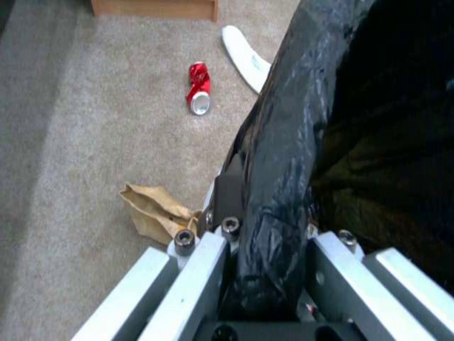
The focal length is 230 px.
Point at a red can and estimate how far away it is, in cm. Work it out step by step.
Location: (198, 87)
Opposite edges: (190, 88), (210, 89)
Span in pixels = sqrt((210 - 190)**2 + (89 - 88)**2) = 20 px
True span ~ 5.5 cm
Depth = focal length * true span / span in pixels = 230 * 5.5 / 20 = 63.2 cm
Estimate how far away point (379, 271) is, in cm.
8.3
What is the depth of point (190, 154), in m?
0.573
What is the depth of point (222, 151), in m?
0.587
